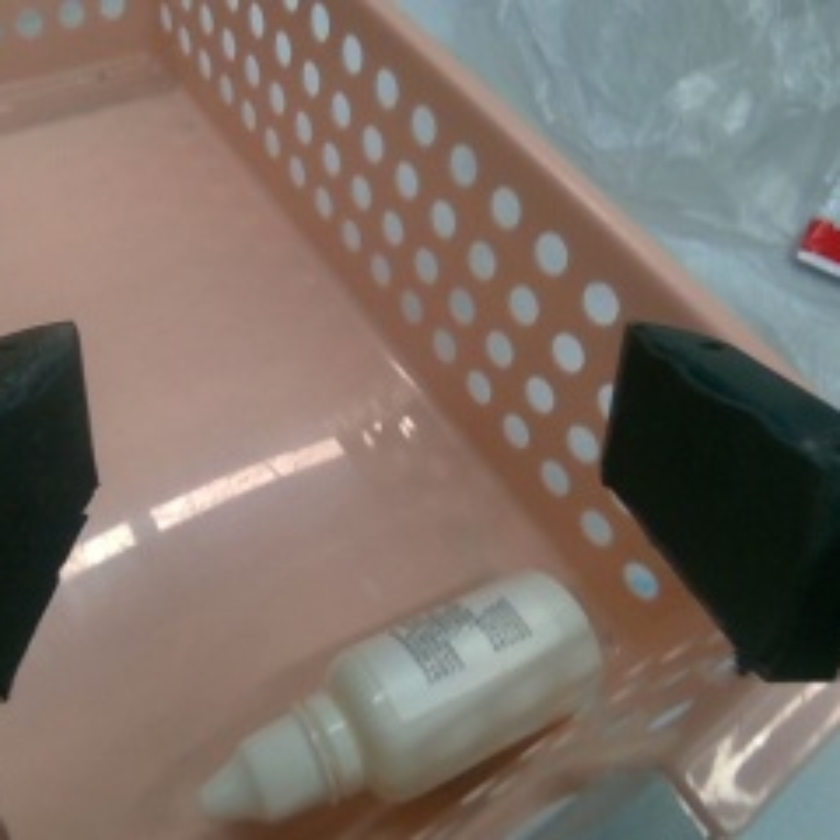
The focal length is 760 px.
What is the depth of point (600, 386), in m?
0.16
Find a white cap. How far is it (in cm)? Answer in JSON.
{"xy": [288, 775], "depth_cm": 14.1}
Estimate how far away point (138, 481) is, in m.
0.19
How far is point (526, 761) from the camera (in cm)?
14.9
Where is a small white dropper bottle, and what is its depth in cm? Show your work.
Pixel: (449, 687)
Opposite edges: (361, 646), (432, 787)
Apparent span = √((432 − 361)² + (787 − 646)²) = 158 px
Real span ≈ 2.9 cm
Distance = focal length × real span ÷ apparent span = 760 × 2.9 ÷ 158 = 13.9 cm
